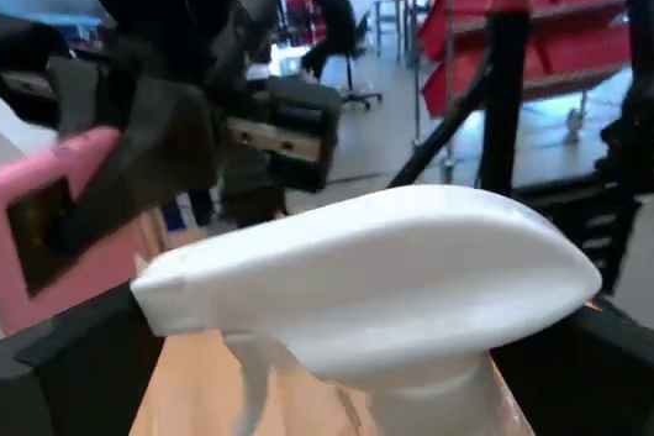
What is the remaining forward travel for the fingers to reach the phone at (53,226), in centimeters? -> Around 3.7 cm
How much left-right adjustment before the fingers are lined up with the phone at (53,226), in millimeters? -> Left by 96 mm
